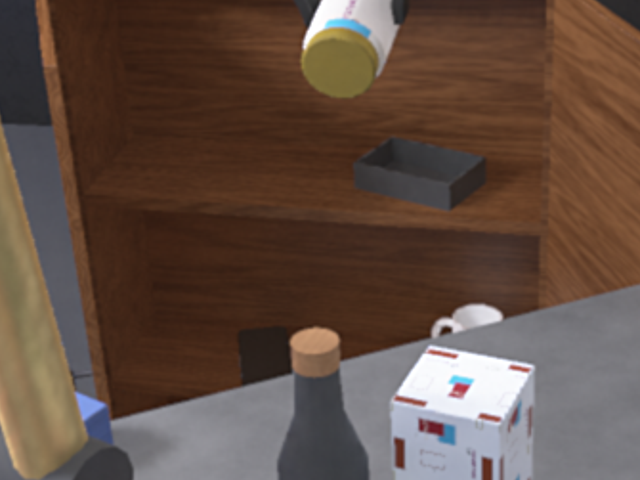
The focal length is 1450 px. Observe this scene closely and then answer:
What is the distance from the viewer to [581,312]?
1.358 meters

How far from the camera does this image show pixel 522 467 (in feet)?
3.153

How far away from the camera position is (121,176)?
6.759ft

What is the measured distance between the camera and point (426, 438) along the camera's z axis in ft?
3.021

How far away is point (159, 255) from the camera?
89.54 inches

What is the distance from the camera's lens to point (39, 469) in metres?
0.950

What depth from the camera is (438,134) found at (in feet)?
6.755

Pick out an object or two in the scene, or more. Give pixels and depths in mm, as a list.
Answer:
- jar (352,23): 1124 mm

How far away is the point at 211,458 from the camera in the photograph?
1188 mm
